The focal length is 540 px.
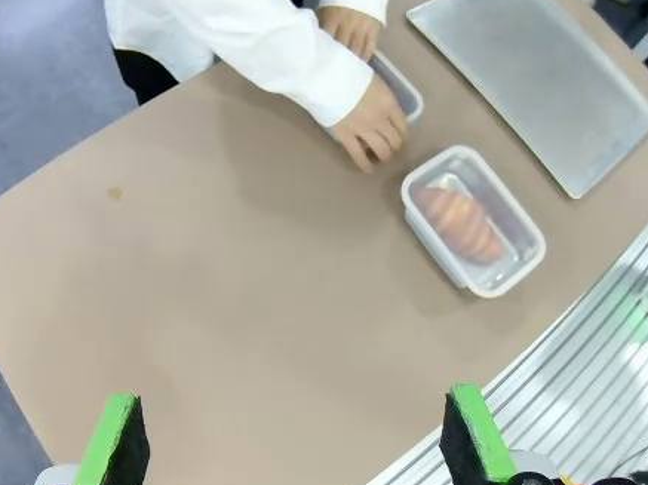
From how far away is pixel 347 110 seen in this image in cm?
62.7

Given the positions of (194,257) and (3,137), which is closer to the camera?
(194,257)

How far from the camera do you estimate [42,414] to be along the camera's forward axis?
0.587 metres

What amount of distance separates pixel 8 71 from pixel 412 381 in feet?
6.062

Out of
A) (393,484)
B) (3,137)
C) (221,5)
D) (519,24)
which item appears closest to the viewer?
(221,5)

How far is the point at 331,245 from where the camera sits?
70.1 centimetres

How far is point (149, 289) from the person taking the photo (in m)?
0.651

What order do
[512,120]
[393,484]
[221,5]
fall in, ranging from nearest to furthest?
[221,5]
[393,484]
[512,120]

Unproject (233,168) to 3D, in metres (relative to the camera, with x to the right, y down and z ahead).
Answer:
(-0.122, -0.101, 0.719)

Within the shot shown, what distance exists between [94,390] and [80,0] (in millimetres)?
1813

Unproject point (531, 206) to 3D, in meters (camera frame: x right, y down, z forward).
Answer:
(0.308, -0.053, 0.758)

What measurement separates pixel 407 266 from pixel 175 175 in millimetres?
333

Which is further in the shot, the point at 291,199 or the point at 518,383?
the point at 518,383

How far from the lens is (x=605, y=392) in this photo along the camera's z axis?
82.3cm

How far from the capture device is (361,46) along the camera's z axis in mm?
693

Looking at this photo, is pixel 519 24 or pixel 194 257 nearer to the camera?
pixel 194 257

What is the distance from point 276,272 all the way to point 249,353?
109mm

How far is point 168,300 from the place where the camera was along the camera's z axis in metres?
0.652

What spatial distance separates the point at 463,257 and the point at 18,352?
60.5 centimetres

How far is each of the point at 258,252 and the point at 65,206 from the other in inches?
10.73

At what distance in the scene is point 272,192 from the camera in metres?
0.715

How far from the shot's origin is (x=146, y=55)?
821 mm

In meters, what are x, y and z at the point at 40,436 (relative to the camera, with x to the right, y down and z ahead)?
(-0.352, 0.243, 0.578)
